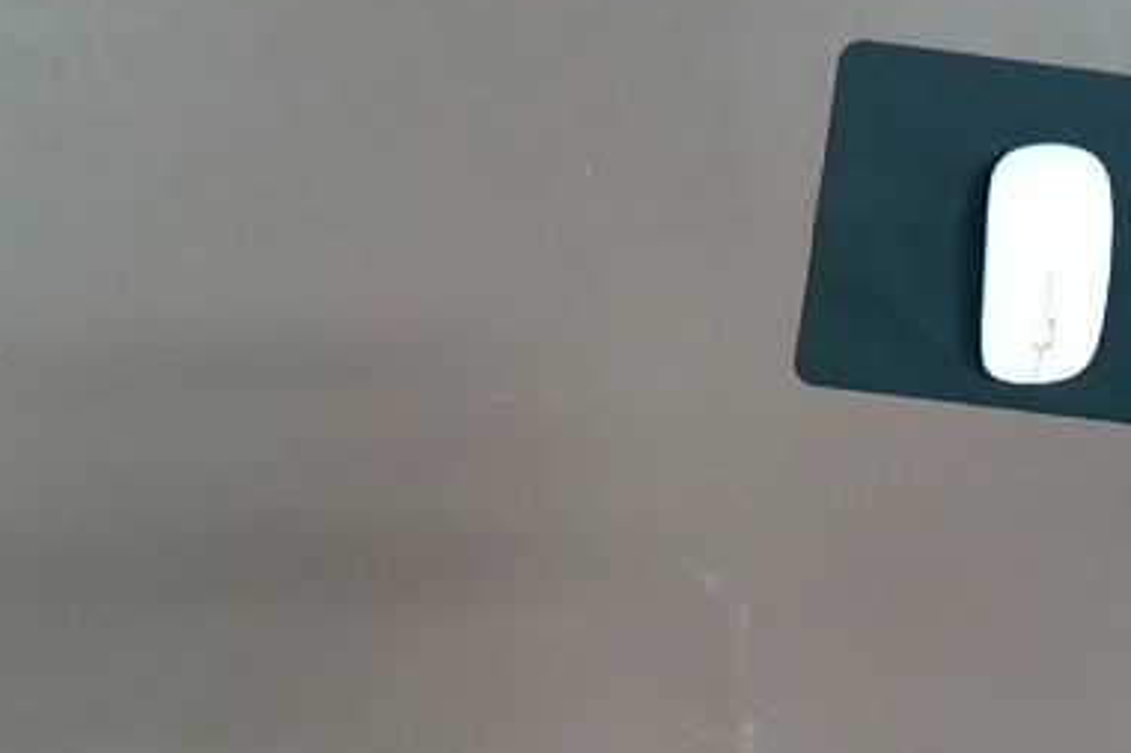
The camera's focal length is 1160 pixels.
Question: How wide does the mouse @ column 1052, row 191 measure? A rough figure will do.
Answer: 2 inches

